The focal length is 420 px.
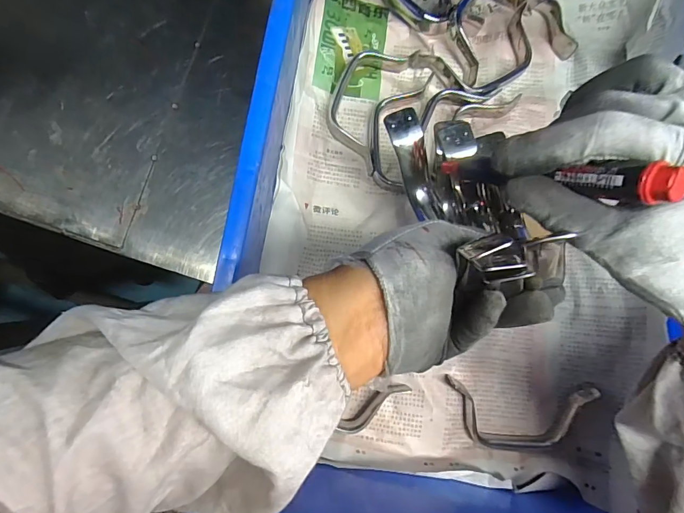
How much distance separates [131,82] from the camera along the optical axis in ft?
1.477

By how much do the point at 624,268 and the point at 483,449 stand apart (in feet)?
0.794

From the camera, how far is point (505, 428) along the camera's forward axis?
38.4cm

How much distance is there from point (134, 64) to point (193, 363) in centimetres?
42.0

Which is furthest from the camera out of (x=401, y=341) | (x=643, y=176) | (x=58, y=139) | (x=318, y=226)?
(x=58, y=139)

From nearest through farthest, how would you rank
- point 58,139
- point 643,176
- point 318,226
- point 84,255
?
1. point 643,176
2. point 318,226
3. point 58,139
4. point 84,255

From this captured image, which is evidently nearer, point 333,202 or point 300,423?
point 300,423

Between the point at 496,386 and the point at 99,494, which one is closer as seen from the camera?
the point at 99,494

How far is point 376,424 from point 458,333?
164 millimetres

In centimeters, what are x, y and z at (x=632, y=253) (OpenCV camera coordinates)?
(12.3, -0.1, 18.6)

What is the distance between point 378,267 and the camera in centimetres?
20.6

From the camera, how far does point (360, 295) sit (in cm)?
20.3

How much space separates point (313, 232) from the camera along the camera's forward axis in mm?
379

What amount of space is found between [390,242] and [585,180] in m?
0.089

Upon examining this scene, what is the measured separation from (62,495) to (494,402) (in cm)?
33.5

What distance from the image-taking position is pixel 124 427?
171 mm

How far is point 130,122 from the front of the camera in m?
0.449

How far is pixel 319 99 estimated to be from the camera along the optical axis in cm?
38.4

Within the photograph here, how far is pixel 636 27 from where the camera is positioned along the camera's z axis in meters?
0.410

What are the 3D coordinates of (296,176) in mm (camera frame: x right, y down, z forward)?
(-41, -70, 366)

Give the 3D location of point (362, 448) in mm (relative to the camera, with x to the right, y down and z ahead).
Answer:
(16, 161, 351)

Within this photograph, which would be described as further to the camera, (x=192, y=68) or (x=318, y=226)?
(x=192, y=68)

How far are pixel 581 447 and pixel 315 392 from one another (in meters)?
0.308
